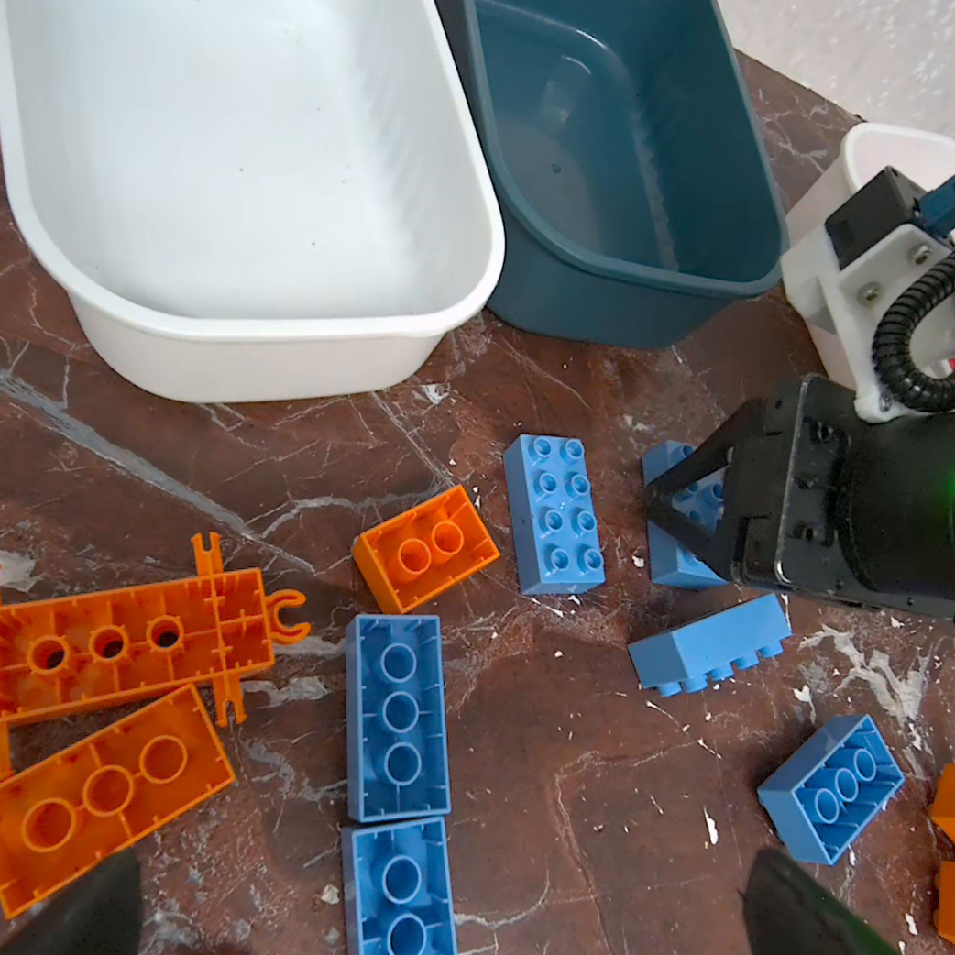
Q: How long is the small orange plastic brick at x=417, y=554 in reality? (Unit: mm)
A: It comes to about 51 millimeters.
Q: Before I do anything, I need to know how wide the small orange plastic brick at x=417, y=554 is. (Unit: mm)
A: Around 33 millimeters across.
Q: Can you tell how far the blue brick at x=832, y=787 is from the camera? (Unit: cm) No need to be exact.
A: Looks like 27 centimeters.
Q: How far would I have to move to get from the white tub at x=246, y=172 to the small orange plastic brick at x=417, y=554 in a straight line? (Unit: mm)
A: It comes to 186 millimeters.
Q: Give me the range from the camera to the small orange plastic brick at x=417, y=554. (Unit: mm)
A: About 239 millimeters from the camera.
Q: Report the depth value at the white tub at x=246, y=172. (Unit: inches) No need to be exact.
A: Roughly 11 inches from the viewpoint.
